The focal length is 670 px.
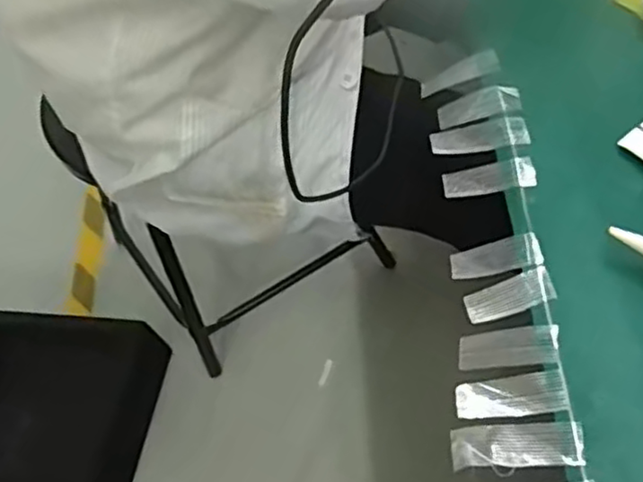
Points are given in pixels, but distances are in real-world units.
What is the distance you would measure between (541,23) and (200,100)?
0.334 meters

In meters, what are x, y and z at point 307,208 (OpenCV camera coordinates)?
(-0.008, -0.031, 0.692)

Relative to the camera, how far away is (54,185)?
159.5 centimetres

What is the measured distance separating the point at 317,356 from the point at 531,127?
31.64 inches

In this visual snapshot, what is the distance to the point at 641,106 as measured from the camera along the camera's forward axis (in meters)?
0.391

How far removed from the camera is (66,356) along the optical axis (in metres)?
1.192

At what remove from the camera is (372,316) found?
1.122 m

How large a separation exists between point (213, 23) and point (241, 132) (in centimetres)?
10.6

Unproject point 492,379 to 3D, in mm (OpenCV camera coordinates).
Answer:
(86, 69, 318)

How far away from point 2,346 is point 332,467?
0.559 m

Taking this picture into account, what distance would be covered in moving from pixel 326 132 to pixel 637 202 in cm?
36.2

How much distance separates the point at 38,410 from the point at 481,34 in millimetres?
1004

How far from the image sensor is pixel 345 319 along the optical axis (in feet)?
3.740

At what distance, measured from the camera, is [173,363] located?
1176mm

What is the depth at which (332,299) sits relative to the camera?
1.150 m

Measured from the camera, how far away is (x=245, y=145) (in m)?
0.683

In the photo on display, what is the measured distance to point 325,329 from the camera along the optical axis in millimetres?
1145

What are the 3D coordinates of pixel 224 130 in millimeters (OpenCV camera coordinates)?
(-84, -103, 675)
